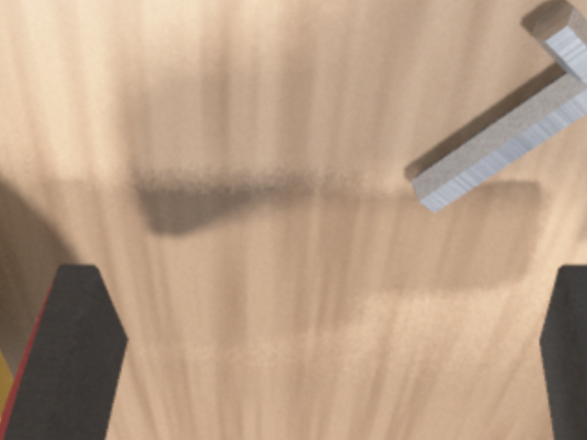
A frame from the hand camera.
how far away is the hex key at <536, 111> from the camera in this shot
Tell me briefly.
Answer:
About 12.2 cm.
Is point <567, 104> or is point <81, 188> the farther one from the camera? Answer in a sentence.
Answer:
Point <81, 188>, it's more distant.
Could you check which is nearer to the camera, point <545, 76> or point <254, 321>? Answer in a sentence.
Answer:
Point <545, 76> is in front.
Point <34, 17> is how far from the camera? Tell me briefly.
Answer:
Maybe 12.5 cm.
So how far away from us is point <381, 326> in this picture? Answer in a sentence.
Answer:
It's roughly 18.0 cm from the lens.
If I'm looking through this camera, how far away is point <140, 301>? Answer in a sentence.
Answer:
It's roughly 18.2 cm from the lens.
